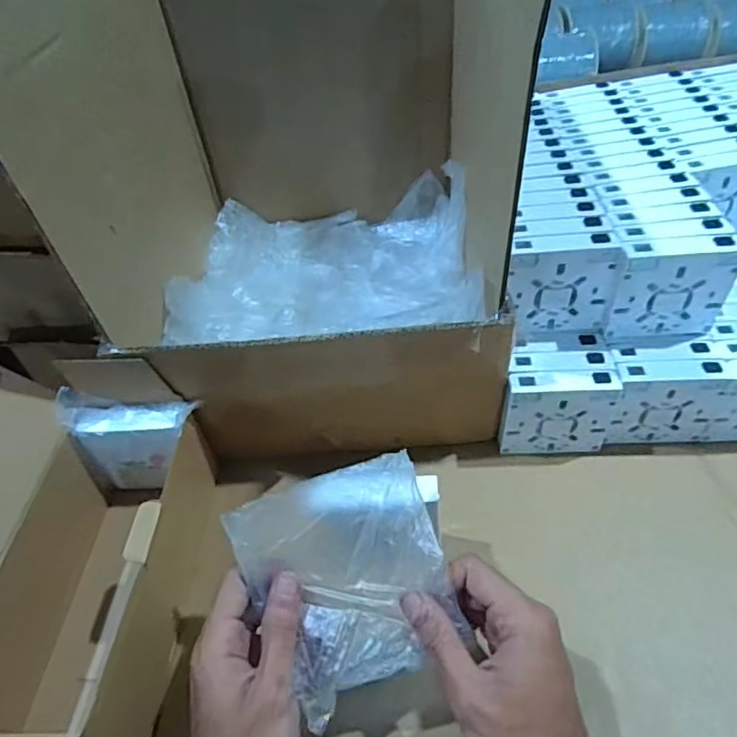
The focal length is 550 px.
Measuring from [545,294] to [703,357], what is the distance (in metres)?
0.136

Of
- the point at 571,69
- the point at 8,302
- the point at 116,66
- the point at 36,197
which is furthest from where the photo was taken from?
the point at 571,69

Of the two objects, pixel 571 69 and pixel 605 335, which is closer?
pixel 605 335

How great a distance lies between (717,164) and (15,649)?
25.94 inches

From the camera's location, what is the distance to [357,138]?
1.913 feet

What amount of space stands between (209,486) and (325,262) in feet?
0.777

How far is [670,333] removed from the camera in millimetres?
457

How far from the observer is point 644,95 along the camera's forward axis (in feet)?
1.847

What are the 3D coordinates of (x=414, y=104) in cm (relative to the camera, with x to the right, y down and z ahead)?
(5.0, -28.3, 56.2)

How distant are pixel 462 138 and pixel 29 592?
55.5 cm

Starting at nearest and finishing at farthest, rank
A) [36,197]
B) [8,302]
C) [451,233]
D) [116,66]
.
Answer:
[36,197], [116,66], [8,302], [451,233]

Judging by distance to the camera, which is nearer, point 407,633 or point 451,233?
point 407,633

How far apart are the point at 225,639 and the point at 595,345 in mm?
349

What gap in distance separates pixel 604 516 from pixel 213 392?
1.082 feet

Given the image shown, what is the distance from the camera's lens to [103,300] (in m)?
0.392

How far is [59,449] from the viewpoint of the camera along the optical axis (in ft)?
1.364

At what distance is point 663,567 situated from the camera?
430mm

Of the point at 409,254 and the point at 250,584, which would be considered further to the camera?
the point at 409,254

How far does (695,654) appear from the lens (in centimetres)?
39.5

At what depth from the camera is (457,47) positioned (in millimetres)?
516

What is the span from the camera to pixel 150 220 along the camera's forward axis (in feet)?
1.500

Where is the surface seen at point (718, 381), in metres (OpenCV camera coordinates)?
(0.273, 0.009, 0.433)

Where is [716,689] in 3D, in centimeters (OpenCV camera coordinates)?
(22.8, 20.9, 38.2)
